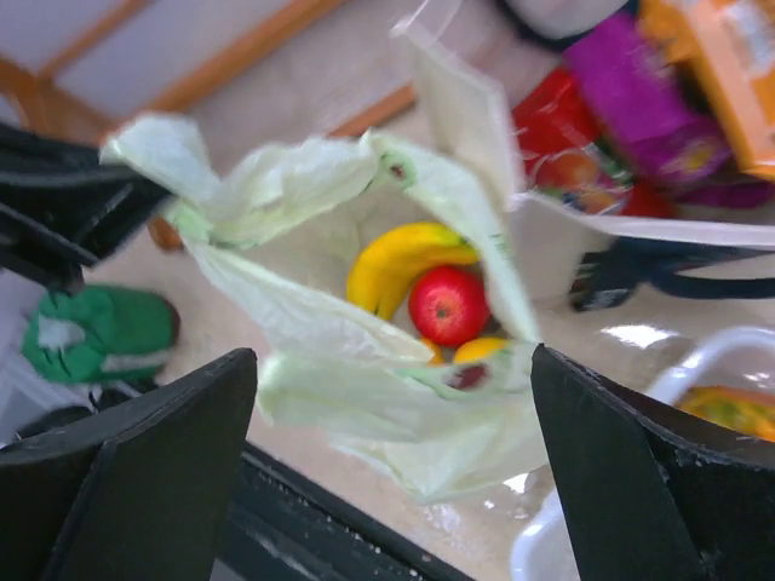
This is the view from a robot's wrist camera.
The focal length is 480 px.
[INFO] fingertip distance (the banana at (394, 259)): 296mm
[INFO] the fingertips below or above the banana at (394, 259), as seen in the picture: below
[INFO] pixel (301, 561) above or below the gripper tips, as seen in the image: below
